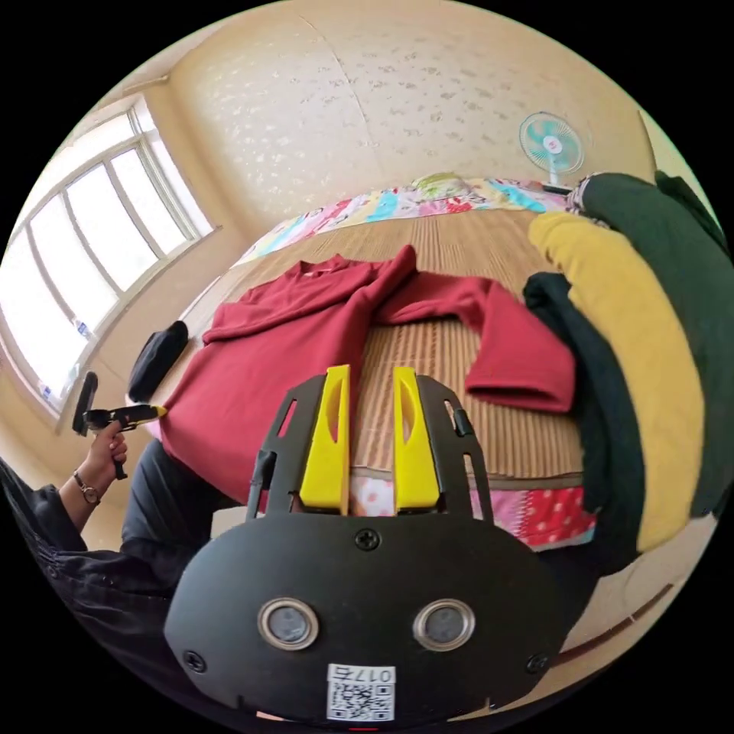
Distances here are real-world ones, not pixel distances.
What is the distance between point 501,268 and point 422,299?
21.1cm

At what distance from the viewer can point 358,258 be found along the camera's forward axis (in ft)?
1.858

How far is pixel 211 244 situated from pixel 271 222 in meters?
0.577

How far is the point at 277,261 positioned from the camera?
31.89 inches

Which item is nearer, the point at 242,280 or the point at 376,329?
the point at 376,329

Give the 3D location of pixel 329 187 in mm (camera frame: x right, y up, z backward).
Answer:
(-278, 1438, -1276)

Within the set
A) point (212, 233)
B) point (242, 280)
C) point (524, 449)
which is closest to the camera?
point (524, 449)

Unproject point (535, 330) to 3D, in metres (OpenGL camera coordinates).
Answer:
(0.209, 0.054, -0.214)

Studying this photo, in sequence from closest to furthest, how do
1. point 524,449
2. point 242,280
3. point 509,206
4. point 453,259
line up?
1. point 524,449
2. point 453,259
3. point 509,206
4. point 242,280

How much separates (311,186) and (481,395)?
191.8cm

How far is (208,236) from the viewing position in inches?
52.45

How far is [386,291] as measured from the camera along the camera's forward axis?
337 millimetres

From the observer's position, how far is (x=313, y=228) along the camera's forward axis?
1.033 m

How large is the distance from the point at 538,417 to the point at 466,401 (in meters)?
0.089

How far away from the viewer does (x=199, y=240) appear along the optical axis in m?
1.266

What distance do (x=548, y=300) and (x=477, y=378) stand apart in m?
0.159

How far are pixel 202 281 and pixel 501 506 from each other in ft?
6.846

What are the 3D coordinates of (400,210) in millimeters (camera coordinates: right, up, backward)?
(157, 747, -810)

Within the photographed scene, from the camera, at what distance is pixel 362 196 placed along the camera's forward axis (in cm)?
125.3

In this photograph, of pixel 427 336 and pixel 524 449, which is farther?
pixel 427 336

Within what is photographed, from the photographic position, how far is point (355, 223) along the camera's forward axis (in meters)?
0.819

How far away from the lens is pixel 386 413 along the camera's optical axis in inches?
10.12

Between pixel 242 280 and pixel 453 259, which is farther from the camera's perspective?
pixel 242 280
